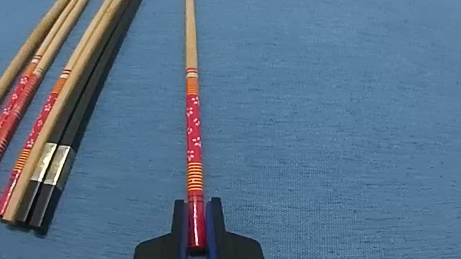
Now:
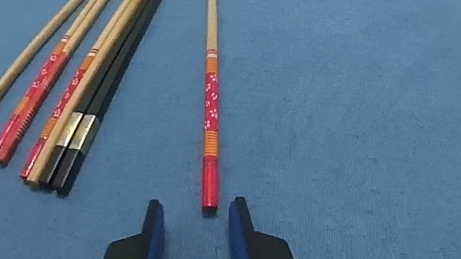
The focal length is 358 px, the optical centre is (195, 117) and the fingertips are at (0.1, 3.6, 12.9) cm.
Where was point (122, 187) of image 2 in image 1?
[103, 224]
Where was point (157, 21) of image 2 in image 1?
[132, 36]
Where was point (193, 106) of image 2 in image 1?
[173, 131]
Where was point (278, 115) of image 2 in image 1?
[266, 138]
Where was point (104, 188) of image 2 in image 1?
[83, 225]
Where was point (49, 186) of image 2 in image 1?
[26, 225]
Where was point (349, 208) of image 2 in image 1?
[344, 238]
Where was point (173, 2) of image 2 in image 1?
[148, 14]
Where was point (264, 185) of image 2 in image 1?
[254, 217]
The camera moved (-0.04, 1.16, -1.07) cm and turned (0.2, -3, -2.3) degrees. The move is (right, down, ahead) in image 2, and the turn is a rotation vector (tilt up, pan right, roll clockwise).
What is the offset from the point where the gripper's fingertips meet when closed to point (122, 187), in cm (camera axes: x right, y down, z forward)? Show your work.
Same point in image 1: (103, 224)
Lens distortion: too large to triangulate
Estimated depth ≈ 14.2 cm
Right of the camera ≈ -3.0 cm
Down from the camera ≈ 2.9 cm
From the fingertips = (right, down, depth) − fingertips = (-3.0, 2.9, 14.2) − (0.1, 3.6, 12.9) = (-3.1, -0.7, 1.3) cm
Between the fingers? maybe
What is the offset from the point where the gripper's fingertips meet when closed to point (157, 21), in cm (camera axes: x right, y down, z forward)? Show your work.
Same point in image 1: (132, 36)
Lens distortion: small
Corrected for the turn = (132, 36) rotated by (-0.2, 3, 2.3) degrees = (154, 36)
Shift in y = 36 − 21 = 15 px
Pixels from centre = 36 − 117 = -81 px
Depth = (focal length × move down − pixels from centre × move ahead) / shift = (358 × 1.16 − (-81) × (-1.07)) / 15 = (415.28 − 86.67) / 15 = 328.61 / 15 = 21.9 cm
Right of the camera ≈ -2.4 cm
Down from the camera ≈ -6.1 cm
From the fingertips = (right, down, depth) − fingertips = (-2.4, -6.1, 21.9) − (0.1, 3.6, 12.9) = (-2.5, -9.7, 9.0) cm
Between the fingers? no
